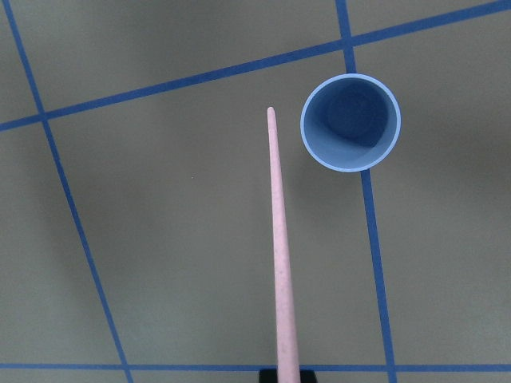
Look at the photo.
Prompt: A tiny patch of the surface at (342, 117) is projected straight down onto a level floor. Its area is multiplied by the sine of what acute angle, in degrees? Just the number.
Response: 88

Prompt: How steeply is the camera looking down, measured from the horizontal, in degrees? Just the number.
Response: 68

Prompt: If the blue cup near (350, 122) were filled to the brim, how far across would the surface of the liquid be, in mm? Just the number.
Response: 73

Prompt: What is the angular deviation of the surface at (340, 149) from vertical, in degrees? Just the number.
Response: 7

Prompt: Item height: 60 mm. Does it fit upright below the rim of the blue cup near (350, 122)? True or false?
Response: true

